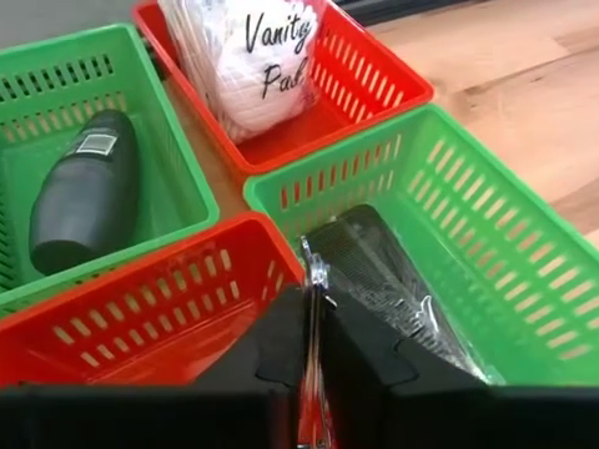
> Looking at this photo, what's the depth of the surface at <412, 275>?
0.202 m.
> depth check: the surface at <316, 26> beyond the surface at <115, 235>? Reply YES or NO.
YES.
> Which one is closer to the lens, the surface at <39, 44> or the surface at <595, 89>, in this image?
The surface at <39, 44>.
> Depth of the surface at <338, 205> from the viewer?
0.224 m.
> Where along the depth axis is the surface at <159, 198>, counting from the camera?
0.231 m.
